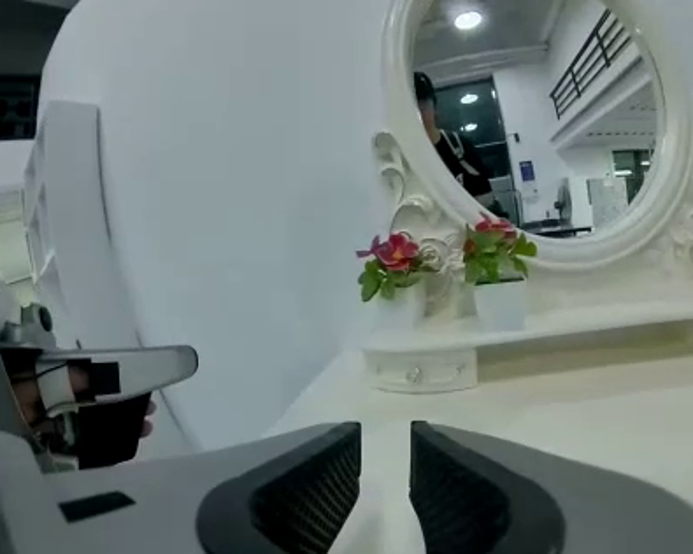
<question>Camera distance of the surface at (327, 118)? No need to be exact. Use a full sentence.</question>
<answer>From the viewpoint of this photo, the surface at (327, 118) is 48 cm away.</answer>
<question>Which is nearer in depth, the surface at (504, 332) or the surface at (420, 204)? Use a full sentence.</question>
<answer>Between the surface at (420, 204) and the surface at (504, 332), the nearer to the camera turns out to be the surface at (504, 332).</answer>
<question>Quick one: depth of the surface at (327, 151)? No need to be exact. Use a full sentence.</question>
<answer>The picture puts the surface at (327, 151) at a depth of 50 cm.</answer>
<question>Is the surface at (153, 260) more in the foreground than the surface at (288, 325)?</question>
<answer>no</answer>
